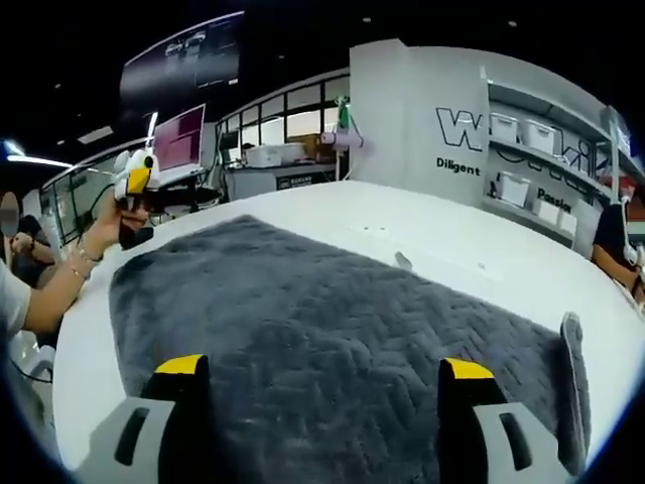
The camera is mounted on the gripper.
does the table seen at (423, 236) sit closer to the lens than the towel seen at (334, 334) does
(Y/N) N
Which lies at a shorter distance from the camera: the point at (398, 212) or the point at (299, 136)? the point at (398, 212)
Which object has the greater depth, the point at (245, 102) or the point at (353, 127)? the point at (245, 102)
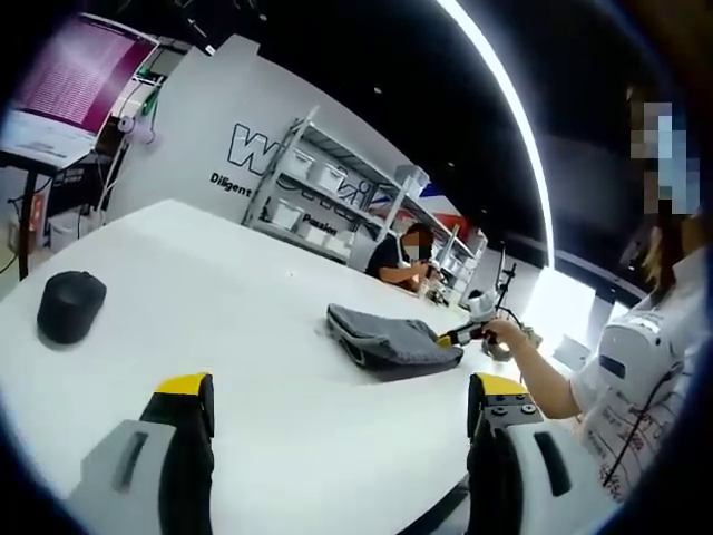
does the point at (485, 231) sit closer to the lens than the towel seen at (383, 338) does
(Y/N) N
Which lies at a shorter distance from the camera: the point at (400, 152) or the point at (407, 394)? the point at (407, 394)
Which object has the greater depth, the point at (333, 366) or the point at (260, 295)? the point at (260, 295)
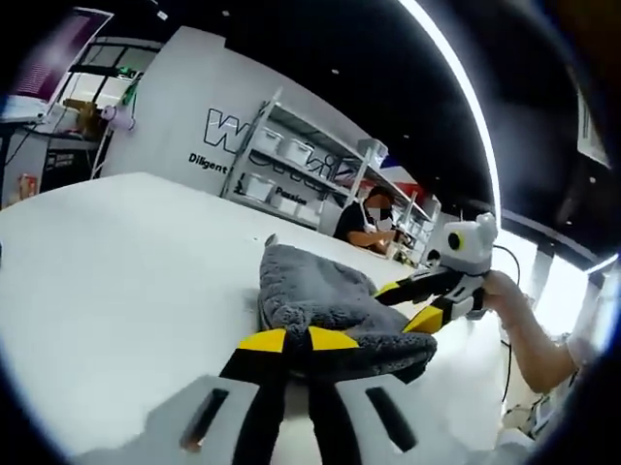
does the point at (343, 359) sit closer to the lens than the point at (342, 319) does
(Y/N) Y
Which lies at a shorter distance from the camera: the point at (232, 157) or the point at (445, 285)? the point at (445, 285)
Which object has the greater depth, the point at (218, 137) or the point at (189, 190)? the point at (218, 137)
